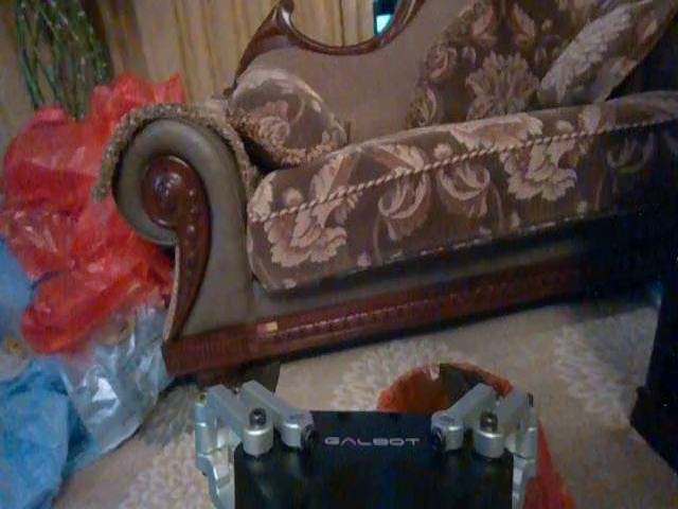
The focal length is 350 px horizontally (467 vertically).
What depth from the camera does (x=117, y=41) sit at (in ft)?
6.728

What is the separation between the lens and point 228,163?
34.49 inches

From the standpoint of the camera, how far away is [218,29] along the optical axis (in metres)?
2.064

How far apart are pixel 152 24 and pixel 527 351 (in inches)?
92.04

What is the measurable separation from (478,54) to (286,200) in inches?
40.49

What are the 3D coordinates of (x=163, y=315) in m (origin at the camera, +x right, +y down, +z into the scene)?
(-0.526, 0.124, 0.999)

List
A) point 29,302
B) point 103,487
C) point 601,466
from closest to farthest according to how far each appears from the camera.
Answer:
point 601,466
point 103,487
point 29,302

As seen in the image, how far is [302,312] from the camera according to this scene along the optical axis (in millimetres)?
984

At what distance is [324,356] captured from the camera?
1.100m

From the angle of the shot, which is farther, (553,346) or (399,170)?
(553,346)

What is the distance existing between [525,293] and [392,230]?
477mm

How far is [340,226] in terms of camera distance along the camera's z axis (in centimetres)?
85.0

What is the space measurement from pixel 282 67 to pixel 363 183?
39.14 inches

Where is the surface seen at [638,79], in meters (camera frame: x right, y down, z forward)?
(0.936, -0.428, 1.094)

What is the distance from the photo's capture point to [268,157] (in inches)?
36.56

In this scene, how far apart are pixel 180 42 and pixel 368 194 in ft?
6.015

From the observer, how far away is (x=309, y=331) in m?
0.992

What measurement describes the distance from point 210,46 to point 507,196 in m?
1.926

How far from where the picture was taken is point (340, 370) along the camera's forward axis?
1.043 metres

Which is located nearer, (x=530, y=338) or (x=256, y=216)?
(x=256, y=216)

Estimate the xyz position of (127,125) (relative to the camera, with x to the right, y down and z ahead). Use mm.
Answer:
(-497, -228, 785)

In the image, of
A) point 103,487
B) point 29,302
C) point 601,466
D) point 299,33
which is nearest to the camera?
point 601,466
